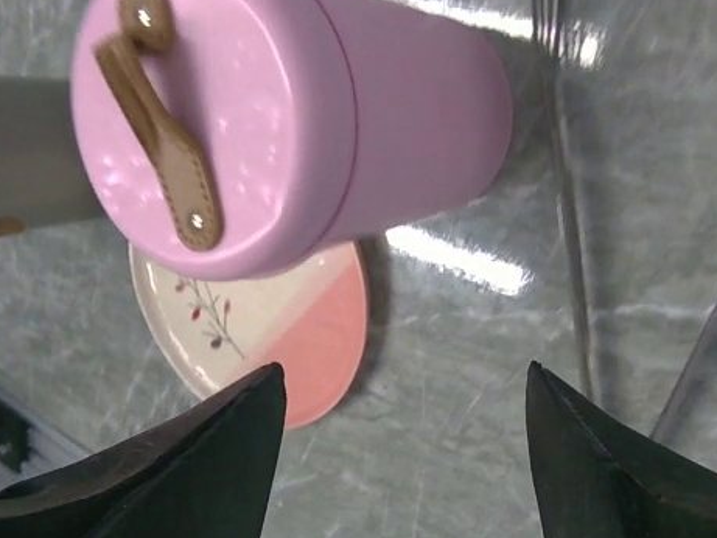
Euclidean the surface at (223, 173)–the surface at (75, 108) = 0.069 meters
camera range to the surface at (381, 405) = 0.389 meters
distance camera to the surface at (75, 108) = 0.225 meters
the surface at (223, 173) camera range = 0.195 meters
